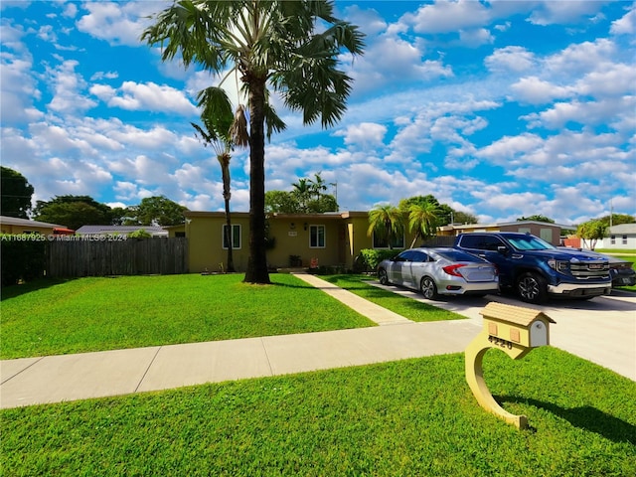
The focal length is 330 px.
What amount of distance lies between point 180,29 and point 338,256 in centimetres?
1240

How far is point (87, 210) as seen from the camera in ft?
153

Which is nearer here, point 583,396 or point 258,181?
point 583,396

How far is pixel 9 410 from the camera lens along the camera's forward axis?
3.15 meters

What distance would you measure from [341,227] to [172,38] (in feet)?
37.1

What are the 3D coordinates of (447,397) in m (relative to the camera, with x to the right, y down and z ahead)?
(1.33, 1.63, 3.35)

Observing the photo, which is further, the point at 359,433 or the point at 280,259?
the point at 280,259

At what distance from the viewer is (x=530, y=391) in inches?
136

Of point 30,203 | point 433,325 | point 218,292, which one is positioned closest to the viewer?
point 433,325

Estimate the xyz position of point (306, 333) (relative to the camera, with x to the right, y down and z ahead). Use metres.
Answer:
(-0.20, 1.66, 5.71)

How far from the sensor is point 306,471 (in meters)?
2.32

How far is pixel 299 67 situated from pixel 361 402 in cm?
947

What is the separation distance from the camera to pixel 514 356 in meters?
2.72

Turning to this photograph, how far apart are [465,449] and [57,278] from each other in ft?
52.3

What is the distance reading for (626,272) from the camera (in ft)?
31.0

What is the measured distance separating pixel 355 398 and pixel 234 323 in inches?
140

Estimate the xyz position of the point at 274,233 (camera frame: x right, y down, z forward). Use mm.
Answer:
(-2299, -291, 17328)

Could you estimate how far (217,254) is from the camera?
54.1ft

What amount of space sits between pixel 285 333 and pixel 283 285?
525 cm

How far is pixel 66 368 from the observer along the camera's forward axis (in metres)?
4.22

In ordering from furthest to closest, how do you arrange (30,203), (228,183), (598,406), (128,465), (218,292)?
1. (30,203)
2. (228,183)
3. (218,292)
4. (598,406)
5. (128,465)

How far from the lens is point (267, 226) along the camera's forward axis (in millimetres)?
17078

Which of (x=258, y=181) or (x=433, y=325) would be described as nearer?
(x=433, y=325)
